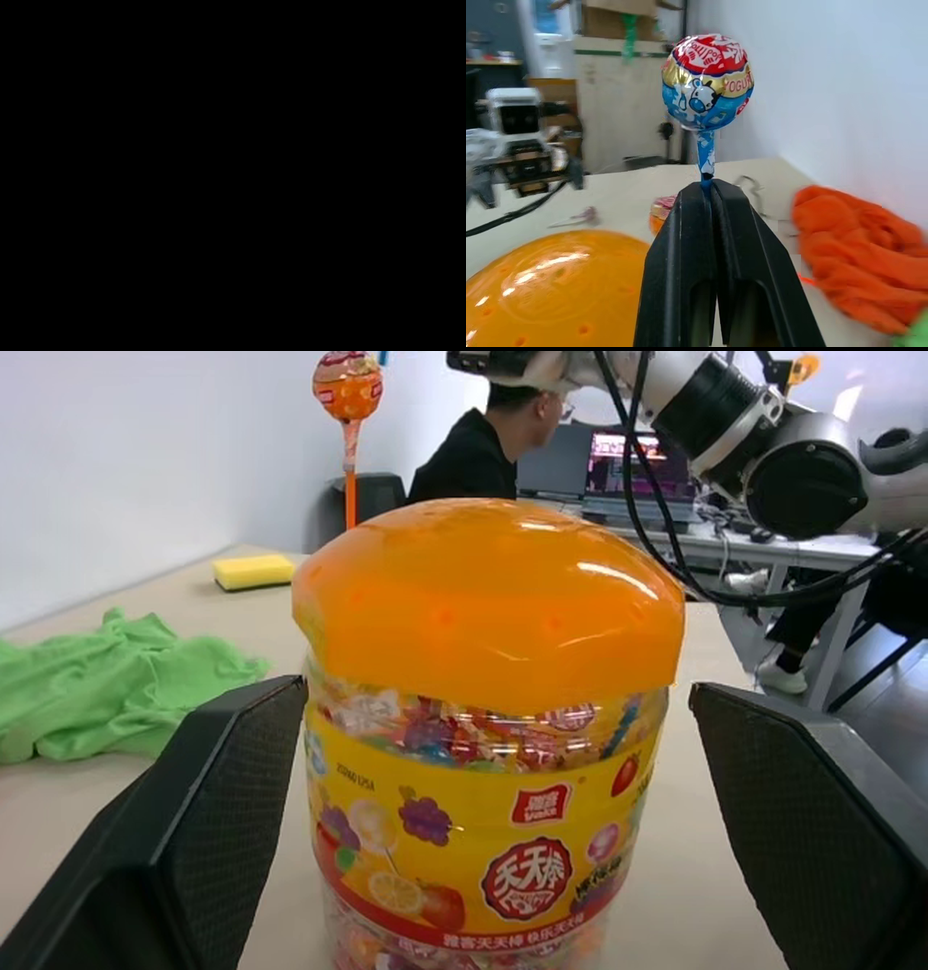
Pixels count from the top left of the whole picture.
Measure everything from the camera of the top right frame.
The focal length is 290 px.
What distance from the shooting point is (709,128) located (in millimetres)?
98

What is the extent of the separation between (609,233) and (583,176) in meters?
0.123

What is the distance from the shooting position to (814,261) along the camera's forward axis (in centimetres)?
42.3

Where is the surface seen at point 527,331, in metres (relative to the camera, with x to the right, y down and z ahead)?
(-0.085, 0.083, 0.144)

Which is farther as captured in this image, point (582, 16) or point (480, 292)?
point (582, 16)

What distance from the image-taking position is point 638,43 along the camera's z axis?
97.5 cm

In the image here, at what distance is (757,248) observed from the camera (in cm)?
6.5

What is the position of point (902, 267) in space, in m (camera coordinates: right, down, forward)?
(0.288, 0.134, 0.387)

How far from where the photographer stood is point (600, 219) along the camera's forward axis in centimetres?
53.5

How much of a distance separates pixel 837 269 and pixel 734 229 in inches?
15.65

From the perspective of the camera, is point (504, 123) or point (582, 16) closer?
point (504, 123)

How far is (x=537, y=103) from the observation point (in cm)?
29.9

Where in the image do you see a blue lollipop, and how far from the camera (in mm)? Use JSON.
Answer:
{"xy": [708, 81], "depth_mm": 93}

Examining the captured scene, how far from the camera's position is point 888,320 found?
1.147 feet

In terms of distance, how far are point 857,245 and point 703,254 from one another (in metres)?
0.431

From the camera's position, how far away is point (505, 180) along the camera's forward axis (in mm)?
298

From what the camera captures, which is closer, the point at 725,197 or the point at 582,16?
the point at 725,197

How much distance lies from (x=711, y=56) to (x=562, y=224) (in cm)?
50.1
